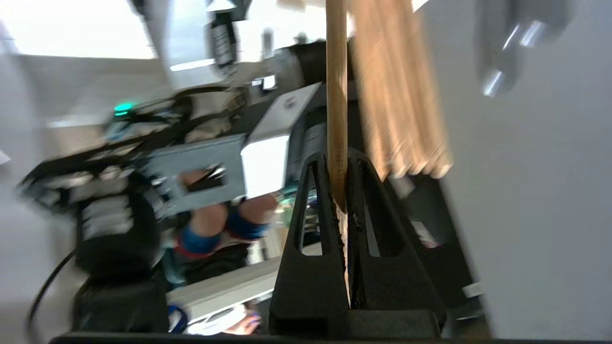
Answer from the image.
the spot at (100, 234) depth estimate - 12 inches
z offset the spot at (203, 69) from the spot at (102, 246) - 13 inches
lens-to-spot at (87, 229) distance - 12 inches
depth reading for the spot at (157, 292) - 13 inches
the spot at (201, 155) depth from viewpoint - 13 inches
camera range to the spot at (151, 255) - 13 inches
